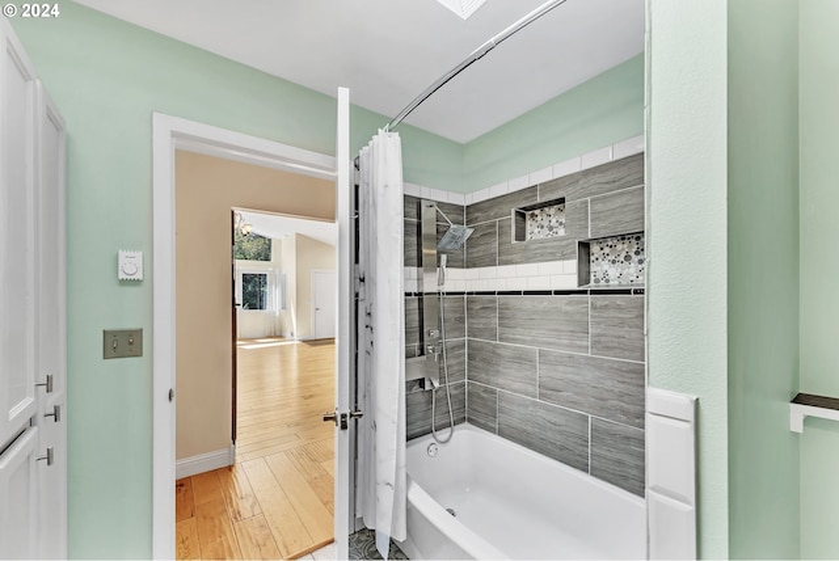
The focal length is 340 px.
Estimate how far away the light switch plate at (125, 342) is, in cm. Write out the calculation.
Edges: (102, 344), (143, 344)
Physical size ~ 15.6 cm
Size in pixels = 143 - 102 = 41 px
Depth = focal length * physical size / size in pixels = 340 * 15.6 / 41 = 129.4 cm
